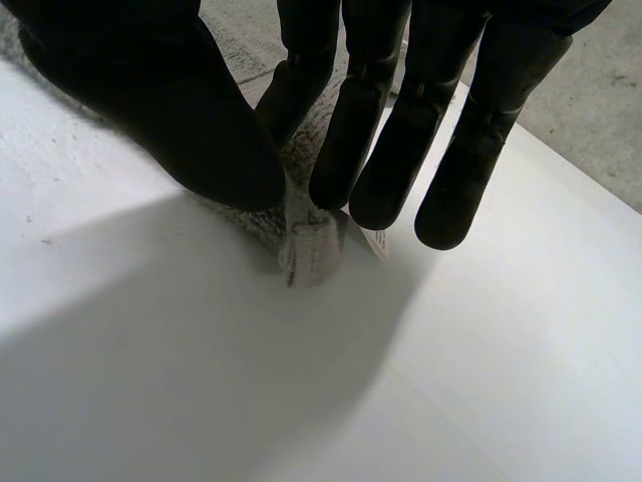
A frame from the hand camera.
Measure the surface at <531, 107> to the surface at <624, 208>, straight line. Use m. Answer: roughly 0.179 m
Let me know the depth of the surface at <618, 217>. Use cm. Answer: I'd say 47.7 cm.
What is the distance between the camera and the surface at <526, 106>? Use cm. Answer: Somewhere near 55.0 cm.
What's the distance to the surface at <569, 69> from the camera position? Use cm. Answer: Estimated at 51.0 cm.
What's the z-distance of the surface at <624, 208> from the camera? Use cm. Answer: About 50.6 cm from the camera.
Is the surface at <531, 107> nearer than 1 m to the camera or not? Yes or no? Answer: Yes.
